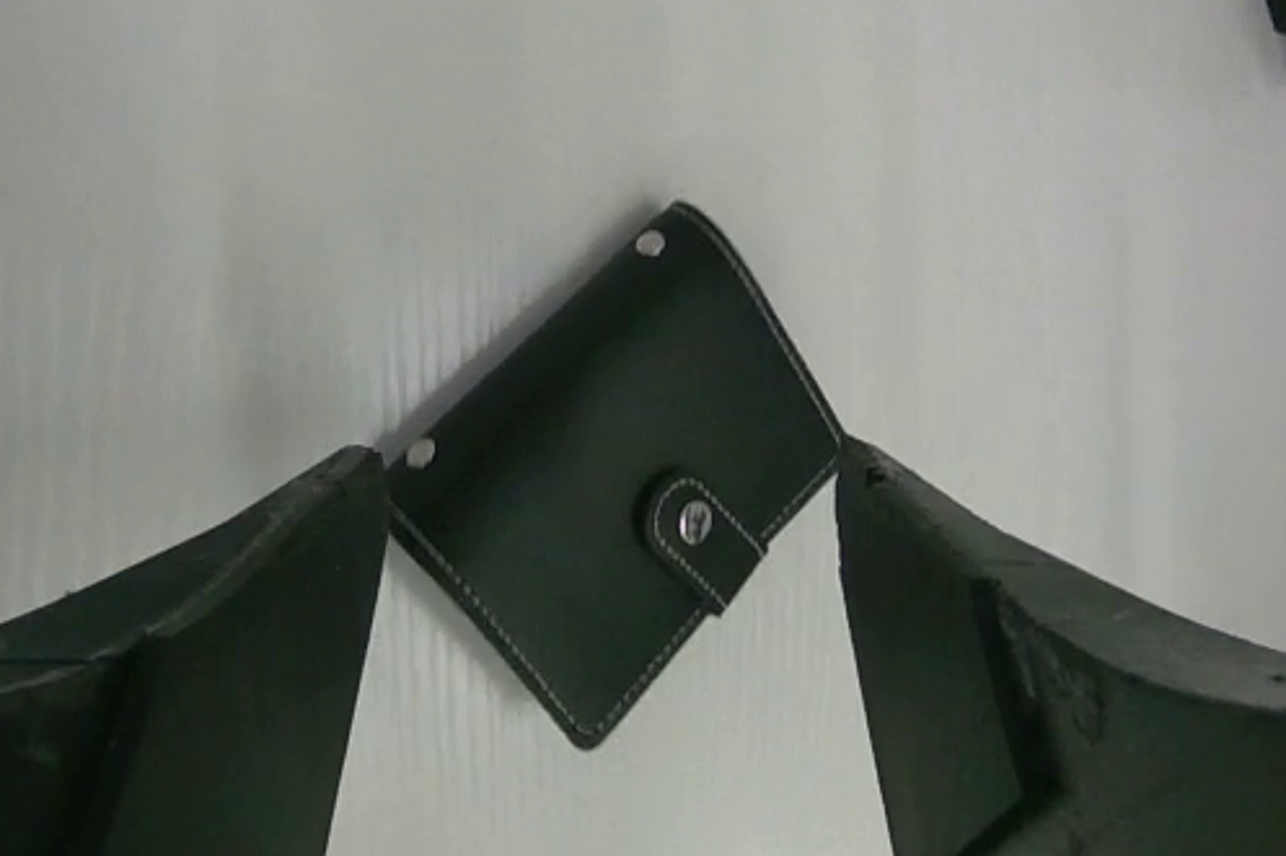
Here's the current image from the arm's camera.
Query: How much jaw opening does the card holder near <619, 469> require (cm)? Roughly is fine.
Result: 10 cm
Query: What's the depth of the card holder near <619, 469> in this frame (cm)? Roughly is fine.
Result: 23 cm
